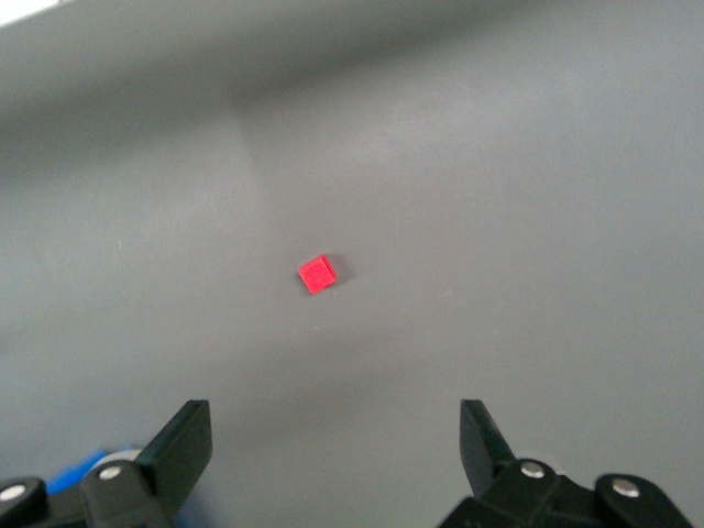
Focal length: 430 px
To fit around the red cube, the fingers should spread 4.2cm.
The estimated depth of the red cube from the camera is 55.3cm.
